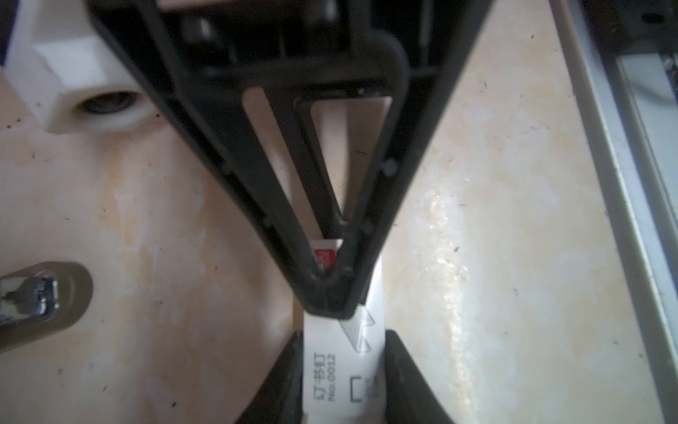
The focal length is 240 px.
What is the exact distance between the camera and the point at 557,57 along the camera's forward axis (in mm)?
126

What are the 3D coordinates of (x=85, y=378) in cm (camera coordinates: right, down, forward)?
(-10.6, 6.5, 9.8)

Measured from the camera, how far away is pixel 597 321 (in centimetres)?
10.0

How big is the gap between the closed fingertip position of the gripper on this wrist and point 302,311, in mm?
21

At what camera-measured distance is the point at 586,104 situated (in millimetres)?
120

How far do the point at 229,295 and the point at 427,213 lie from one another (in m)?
0.10

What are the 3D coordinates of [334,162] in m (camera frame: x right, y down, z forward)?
(-0.005, -0.021, 0.116)

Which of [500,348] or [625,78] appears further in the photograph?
[625,78]

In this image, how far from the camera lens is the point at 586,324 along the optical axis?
10.0 centimetres

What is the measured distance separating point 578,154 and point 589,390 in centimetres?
9.6

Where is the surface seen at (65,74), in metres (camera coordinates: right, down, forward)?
(-0.081, -0.037, 0.070)

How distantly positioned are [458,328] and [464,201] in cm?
5.2

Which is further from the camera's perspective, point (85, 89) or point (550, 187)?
point (550, 187)

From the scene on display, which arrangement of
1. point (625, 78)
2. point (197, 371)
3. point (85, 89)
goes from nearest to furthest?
point (85, 89)
point (197, 371)
point (625, 78)

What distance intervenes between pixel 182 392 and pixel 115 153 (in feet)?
0.35

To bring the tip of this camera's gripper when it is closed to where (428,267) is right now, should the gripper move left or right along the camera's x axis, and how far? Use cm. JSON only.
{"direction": "right", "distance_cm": 3.8}

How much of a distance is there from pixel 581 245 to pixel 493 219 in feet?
0.13

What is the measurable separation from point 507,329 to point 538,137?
0.09m

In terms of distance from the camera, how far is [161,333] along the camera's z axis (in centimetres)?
10.1

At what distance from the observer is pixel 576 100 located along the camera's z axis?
0.12m

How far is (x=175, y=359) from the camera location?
0.10 metres

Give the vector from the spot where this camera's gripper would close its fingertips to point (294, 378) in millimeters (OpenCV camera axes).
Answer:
(-15, -2, -20)

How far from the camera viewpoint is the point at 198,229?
0.360ft

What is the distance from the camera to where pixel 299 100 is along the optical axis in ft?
0.29

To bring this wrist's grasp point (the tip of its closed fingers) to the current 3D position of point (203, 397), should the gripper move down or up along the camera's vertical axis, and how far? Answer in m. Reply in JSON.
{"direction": "down", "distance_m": 0.020}

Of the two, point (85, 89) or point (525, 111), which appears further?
point (525, 111)

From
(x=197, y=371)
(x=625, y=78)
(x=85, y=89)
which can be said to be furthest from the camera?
(x=625, y=78)
